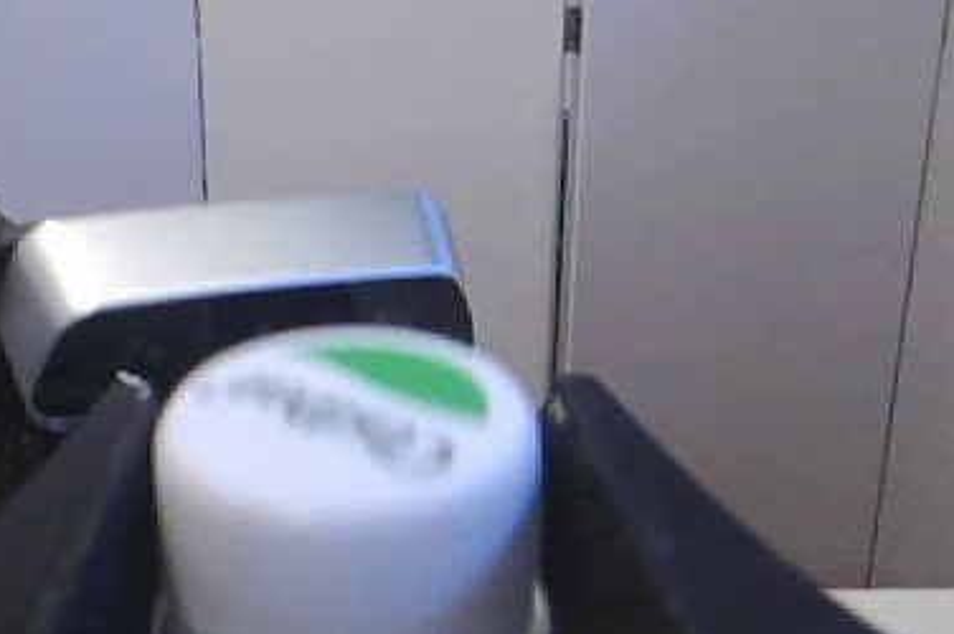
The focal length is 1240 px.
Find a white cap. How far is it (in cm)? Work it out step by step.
Location: (346, 472)
Edges: (161, 519), (536, 519)
Size in the image = 536 - 161 = 375 px
Actual size ~ 3.1 cm
Distance from the camera = focal length * actual size / size in the image = 1240 * 3.1 / 375 = 10.3 cm
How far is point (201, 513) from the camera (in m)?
0.099
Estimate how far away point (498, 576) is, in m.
0.100
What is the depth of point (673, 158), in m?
1.410
